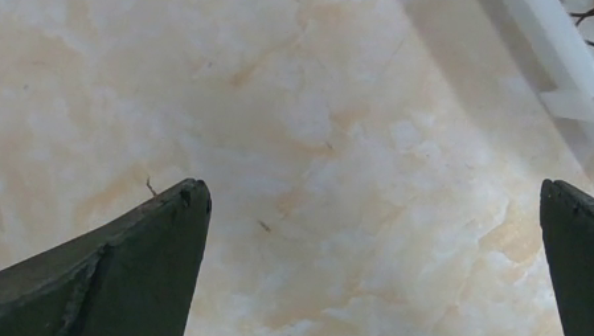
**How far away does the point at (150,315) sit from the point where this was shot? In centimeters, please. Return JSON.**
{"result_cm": 11.7}

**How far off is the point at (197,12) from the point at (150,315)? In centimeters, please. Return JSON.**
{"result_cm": 22.5}

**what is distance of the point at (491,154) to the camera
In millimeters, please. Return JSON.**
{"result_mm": 292}

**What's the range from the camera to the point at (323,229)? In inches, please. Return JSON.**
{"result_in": 12.3}

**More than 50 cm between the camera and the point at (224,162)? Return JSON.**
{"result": false}

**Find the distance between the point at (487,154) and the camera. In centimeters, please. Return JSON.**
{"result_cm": 29.2}

